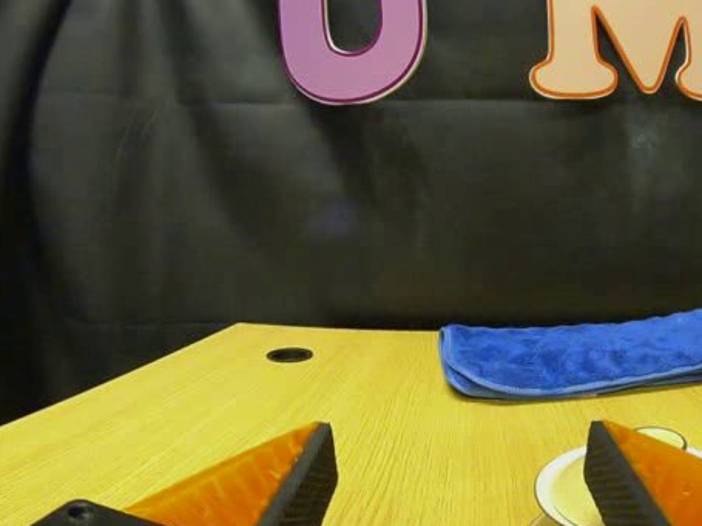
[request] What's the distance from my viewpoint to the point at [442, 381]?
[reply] 0.450 meters
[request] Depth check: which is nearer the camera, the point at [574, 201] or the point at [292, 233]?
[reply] the point at [574, 201]
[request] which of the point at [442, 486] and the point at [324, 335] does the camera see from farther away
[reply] the point at [324, 335]
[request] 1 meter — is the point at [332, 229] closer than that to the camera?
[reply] yep
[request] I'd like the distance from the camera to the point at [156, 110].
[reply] 0.689 meters
